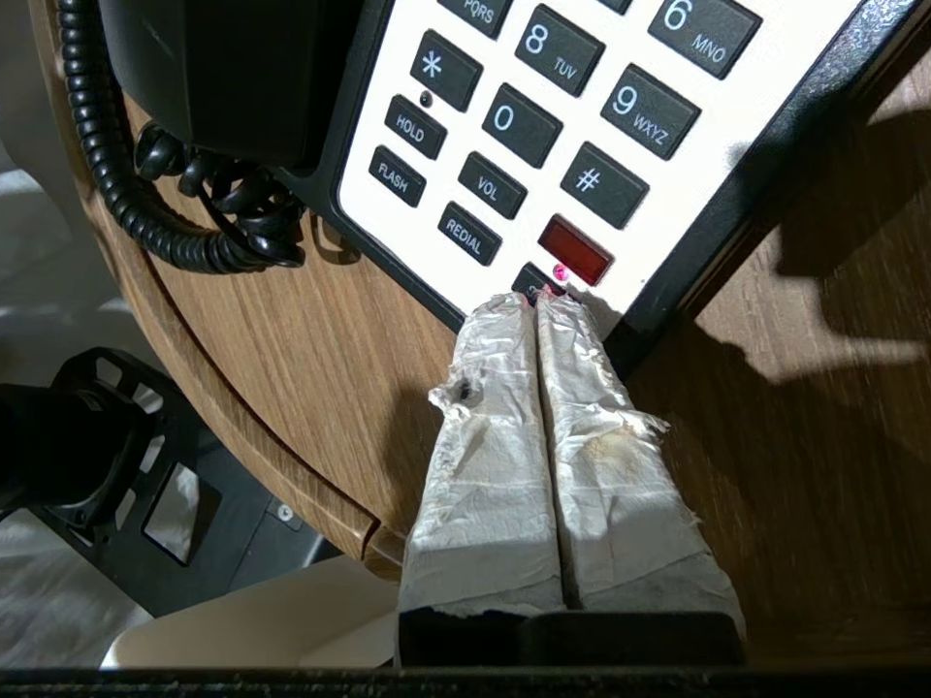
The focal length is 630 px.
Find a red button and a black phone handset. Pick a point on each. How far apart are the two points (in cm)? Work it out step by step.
Red button: at (562, 240), depth ≈ 12.8 cm
Black phone handset: at (247, 245), depth ≈ 18.4 cm
Offset in the image plane ≈ 8.6 cm
Depth offset = 18.4 - 12.8 = 5.6 cm
Straight-line distance = √(offset in the image plane² + depth offset²) = √(8.6² + 5.6²) = 10.3 cm
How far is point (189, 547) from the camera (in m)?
0.471
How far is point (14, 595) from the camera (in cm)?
61.1
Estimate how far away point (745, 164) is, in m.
0.104
